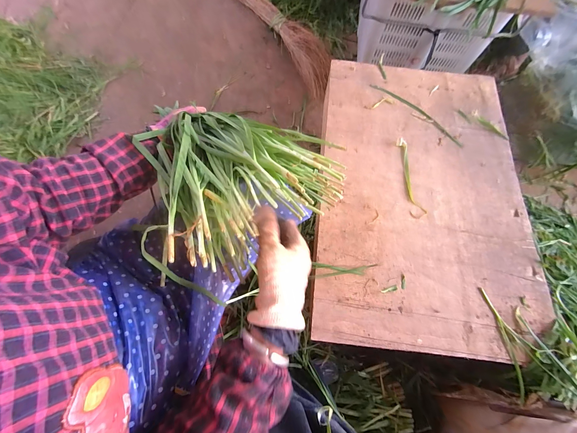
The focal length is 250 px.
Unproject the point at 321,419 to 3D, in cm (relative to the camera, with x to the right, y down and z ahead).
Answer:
(4.1, 25.2, 30.6)

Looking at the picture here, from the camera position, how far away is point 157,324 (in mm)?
305

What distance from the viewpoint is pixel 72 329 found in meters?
0.20

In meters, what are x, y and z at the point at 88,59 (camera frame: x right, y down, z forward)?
(-0.833, -0.652, 1.027)

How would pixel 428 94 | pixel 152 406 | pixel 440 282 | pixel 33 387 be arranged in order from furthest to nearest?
pixel 428 94 > pixel 440 282 > pixel 152 406 > pixel 33 387

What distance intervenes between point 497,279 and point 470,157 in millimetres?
290

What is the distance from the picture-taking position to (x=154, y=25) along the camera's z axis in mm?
1134

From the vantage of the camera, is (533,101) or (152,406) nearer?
(152,406)

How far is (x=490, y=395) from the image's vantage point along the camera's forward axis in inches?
17.99

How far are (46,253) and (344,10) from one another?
148.3 cm

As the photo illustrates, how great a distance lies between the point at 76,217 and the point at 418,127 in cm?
70.5

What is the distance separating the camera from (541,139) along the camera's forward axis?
808 millimetres

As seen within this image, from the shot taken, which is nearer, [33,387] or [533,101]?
[33,387]

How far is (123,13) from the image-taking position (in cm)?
115.3

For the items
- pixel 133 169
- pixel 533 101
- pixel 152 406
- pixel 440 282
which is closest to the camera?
pixel 152 406

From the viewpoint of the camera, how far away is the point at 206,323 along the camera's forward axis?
0.35 metres

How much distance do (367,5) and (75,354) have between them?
105.3 cm

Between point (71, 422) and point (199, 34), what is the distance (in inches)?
56.02

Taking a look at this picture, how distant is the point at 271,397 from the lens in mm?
236

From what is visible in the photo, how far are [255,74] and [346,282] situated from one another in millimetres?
949

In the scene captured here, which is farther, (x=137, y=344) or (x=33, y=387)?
(x=137, y=344)

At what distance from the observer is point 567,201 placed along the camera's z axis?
87.4 centimetres

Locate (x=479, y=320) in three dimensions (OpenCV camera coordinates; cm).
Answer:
(35.6, 19.3, 46.0)
